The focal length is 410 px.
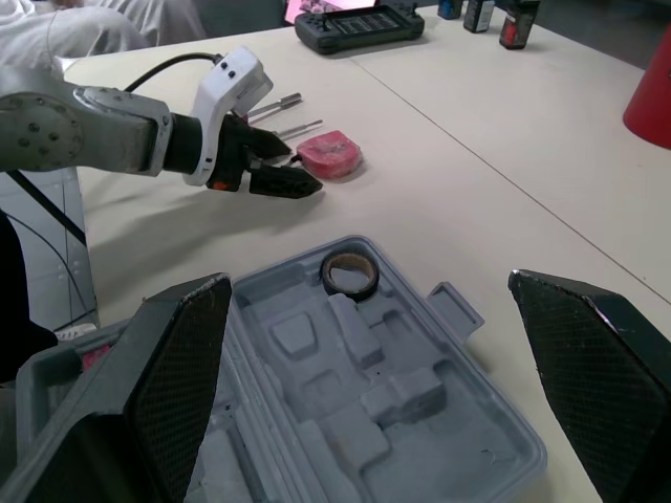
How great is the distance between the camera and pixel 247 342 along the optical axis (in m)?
0.268

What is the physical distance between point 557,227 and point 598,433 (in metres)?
0.338

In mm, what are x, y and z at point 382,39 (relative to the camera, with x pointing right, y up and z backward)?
(80, 346, -664)

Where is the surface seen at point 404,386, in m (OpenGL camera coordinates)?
(0.043, -0.082, -0.246)

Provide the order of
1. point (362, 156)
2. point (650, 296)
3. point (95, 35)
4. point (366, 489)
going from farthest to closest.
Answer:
point (95, 35) > point (362, 156) > point (650, 296) > point (366, 489)

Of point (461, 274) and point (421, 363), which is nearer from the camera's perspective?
point (421, 363)

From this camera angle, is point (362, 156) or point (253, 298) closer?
point (253, 298)

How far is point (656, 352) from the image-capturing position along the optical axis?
0.203ft

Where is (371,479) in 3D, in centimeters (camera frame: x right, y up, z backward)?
(2.1, -12.3, -21.8)

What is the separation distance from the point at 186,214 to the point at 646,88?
527mm

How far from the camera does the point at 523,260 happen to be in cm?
33.6

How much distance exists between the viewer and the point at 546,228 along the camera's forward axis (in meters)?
0.364

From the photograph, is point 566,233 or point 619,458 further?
point 566,233

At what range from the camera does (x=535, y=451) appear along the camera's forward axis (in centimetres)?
21.4

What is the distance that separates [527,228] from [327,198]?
0.186 m

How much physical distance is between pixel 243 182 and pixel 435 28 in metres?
0.538

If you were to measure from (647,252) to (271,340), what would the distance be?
324 mm

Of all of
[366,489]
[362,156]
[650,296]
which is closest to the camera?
[366,489]

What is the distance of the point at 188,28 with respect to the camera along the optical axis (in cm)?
113.8

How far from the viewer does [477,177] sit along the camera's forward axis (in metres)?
0.418

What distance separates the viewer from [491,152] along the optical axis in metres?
0.451

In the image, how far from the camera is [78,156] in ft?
0.961

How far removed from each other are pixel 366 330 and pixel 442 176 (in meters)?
0.214
